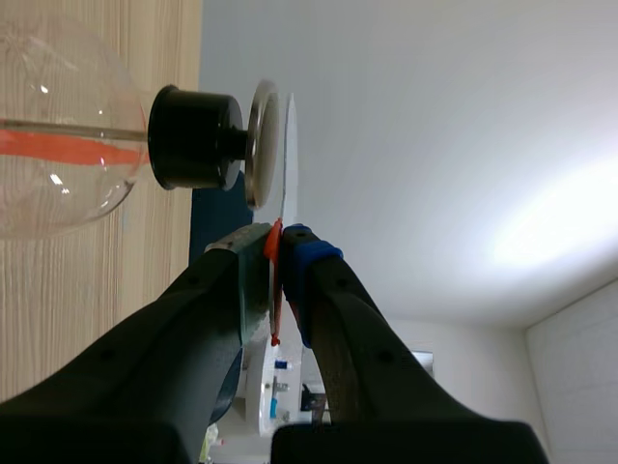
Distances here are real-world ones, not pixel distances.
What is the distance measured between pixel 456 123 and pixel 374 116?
27.2cm

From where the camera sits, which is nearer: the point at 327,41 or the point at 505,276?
the point at 327,41

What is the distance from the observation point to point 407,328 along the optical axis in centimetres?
278.0

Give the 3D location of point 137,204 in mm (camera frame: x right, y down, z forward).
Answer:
(-171, -24, 362)

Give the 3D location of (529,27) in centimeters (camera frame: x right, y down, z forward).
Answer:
(55.3, -52.0, 95.9)

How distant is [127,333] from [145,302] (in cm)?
37.2

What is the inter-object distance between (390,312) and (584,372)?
3.893 feet

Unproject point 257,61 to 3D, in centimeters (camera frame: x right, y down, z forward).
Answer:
(-16.5, -48.3, 107.9)

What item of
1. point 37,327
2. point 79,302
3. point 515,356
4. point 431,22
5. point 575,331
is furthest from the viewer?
point 515,356

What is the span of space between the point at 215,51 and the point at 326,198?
754 millimetres

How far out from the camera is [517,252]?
6.200 feet

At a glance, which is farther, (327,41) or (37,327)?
(327,41)

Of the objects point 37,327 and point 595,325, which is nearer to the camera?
point 37,327

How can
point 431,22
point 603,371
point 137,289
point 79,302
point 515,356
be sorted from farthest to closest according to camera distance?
1. point 515,356
2. point 603,371
3. point 431,22
4. point 137,289
5. point 79,302

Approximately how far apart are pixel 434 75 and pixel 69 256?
1.081m

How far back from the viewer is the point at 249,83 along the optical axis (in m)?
1.146

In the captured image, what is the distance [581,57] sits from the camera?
1016 millimetres

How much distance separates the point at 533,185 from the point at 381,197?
0.587m

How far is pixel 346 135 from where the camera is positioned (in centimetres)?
130.8

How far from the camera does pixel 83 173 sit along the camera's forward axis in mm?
132

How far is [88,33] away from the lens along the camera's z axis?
0.861 feet

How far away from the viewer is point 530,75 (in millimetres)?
1072

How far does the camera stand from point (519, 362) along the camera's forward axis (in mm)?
2685
